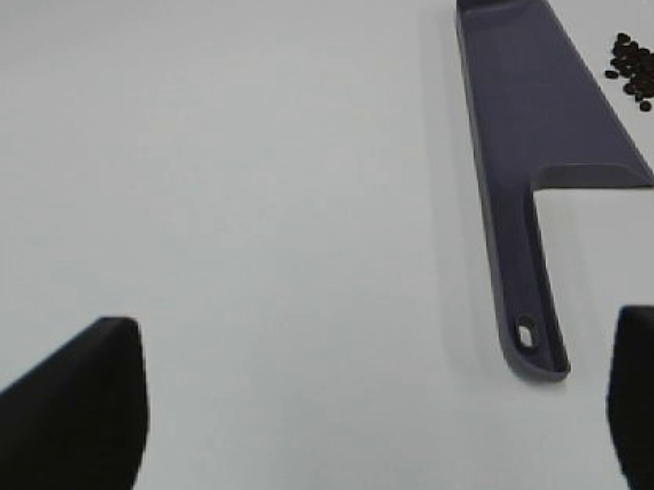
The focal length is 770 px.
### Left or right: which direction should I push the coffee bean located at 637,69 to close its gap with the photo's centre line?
left

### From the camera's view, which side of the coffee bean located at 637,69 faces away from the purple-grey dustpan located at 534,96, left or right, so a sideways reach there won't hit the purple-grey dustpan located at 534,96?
right

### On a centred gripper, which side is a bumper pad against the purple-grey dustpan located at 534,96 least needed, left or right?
left

